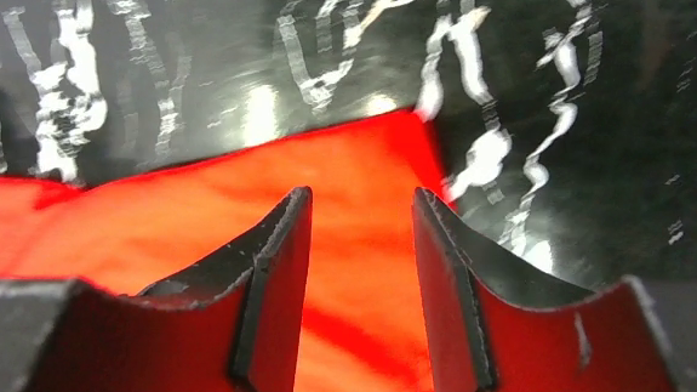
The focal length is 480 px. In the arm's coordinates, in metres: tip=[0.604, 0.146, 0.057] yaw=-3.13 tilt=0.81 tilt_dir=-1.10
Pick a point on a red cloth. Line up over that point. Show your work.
Red cloth: at (133, 231)
Where the gripper would land: (402, 169)
Error right in the image ~ -0.145 m
Error up in the image ~ -0.044 m
Image right, in the arm's axes = (cos(yaw), sin(yaw)) = (cos(-3.13), sin(-3.13)) = (-1.000, -0.012)
Image up, in the arm's axes = (-sin(yaw), cos(yaw)) = (0.012, -1.000)
Move = error right * image right + error up * image up = -0.145 * (-1.000, -0.012) + (-0.044) * (0.012, -1.000) = (0.144, 0.046) m
Target = tip + move = (0.604, 0.146) + (0.144, 0.046) = (0.748, 0.192) m
Length of the move = sqrt(0.144**2 + 0.046**2) = 0.151 m
Lined up before moving (within 0.02 m)? 0.151 >= 0.02, so no
